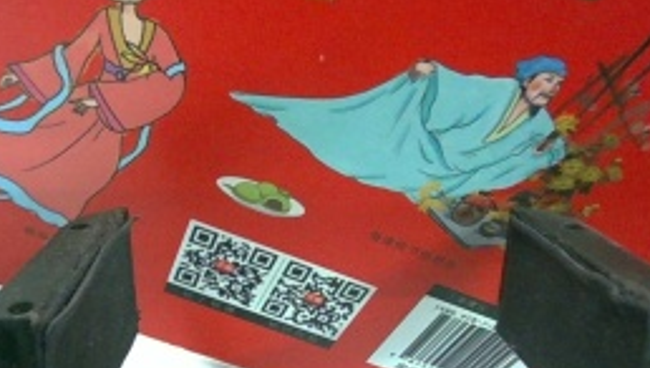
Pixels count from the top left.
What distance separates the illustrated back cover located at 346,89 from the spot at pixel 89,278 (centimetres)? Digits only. 5.4
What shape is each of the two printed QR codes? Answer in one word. Square
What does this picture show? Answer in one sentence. Two dark gripper jaws are held over a red printed surface with drawings of two robed figures, a plate of green food, two QR codes and a barcode.
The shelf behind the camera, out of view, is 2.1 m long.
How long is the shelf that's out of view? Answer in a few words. 2.1 m long
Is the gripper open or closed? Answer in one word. Open
